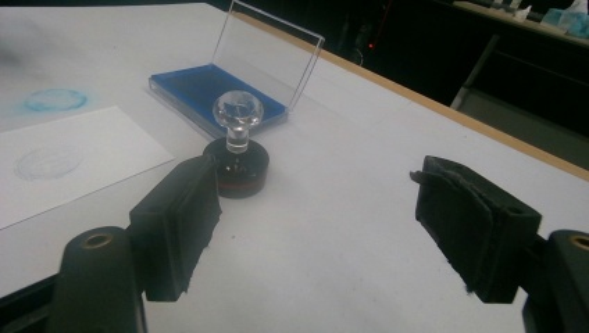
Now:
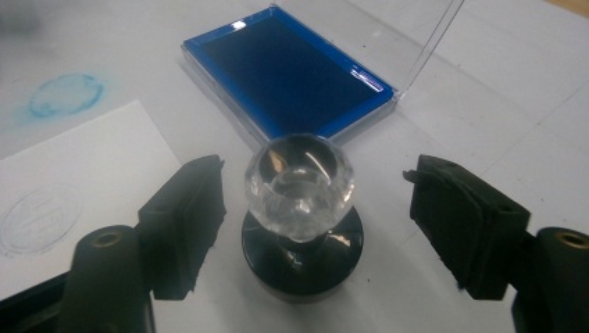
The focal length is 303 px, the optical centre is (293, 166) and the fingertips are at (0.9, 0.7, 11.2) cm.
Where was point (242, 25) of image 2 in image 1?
[190, 71]
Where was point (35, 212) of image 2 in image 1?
[45, 159]
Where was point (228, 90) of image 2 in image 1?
[185, 102]
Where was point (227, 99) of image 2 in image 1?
[184, 108]
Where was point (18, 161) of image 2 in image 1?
[24, 133]
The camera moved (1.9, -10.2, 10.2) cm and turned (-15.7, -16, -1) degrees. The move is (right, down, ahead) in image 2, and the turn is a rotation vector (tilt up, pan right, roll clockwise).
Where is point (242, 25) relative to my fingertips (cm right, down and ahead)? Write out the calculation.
In image 1: (190, 71)
Lens distortion: small
Without the rotation = (190, 71) rotated by (15.7, 16, 1) degrees = (274, -24)
Shift in y = -24 - 25 = -49 px
Pixels from centre = -24 - 166 = -190 px
Depth = (focal length * move down - pixels from centre * move ahead) / shift = (303 * (-10.2) - (-190) * 10.2) / (-49) = (-3090.6 - (-1938)) / (-49) = -1152.6 / (-49) = 23.5 cm
Right of the camera = (x - centre x) * depth / focal length = (242 - 293) * 23.5 / 303 = -4.0 cm
Down from the camera = (y - centre y) * depth / focal length = (25 - 166) * 23.5 / 303 = -10.9 cm
From the fingertips = (right, down, depth) - fingertips = (-4.0, -10.9, 23.5) - (0.9, 0.7, 11.2) = (-4.9, -11.6, 12.3) cm
Between the fingers? no
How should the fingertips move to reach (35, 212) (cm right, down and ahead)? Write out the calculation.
In image 1: (45, 159)
Lens distortion: small
Without the rotation = (45, 159) rotated by (15.7, 16, 1) degrees = (157, 78)
Shift in y = 78 - 212 = -134 px
Pixels from centre = 78 - 166 = -88 px
Depth = (focal length * move down - pixels from centre * move ahead) / shift = (303 * (-10.2) - (-88) * 10.2) / (-134) = (-3090.6 - (-897.6)) / (-134) = -2193 / (-134) = 16.4 cm
Right of the camera: about -14.2 cm
Down from the camera: about 2.5 cm
From the fingertips = (right, down, depth) - fingertips = (-14.2, 2.5, 16.4) - (0.9, 0.7, 11.2) = (-15.1, 1.8, 5.2) cm
Between the fingers? no
